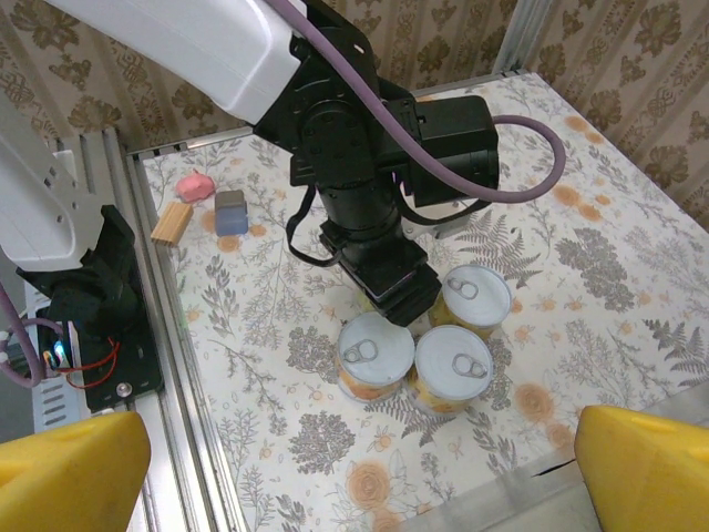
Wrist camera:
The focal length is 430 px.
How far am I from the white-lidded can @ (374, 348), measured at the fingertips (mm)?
about 322mm
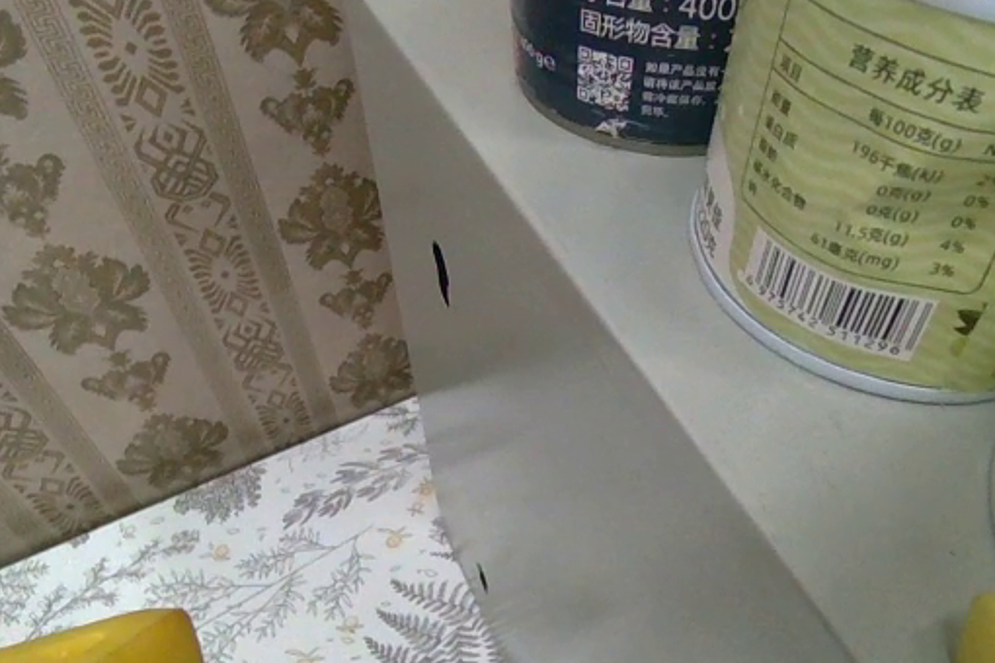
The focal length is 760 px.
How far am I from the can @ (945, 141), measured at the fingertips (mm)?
about 75mm
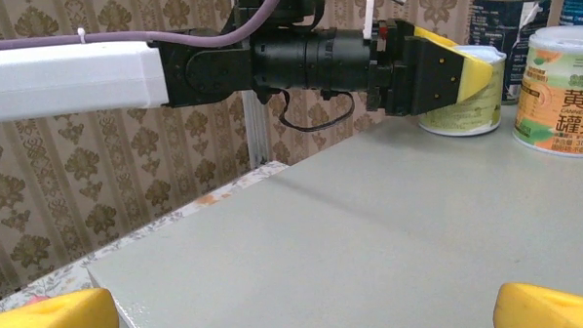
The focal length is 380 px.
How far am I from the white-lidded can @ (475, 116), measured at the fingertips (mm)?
about 288mm
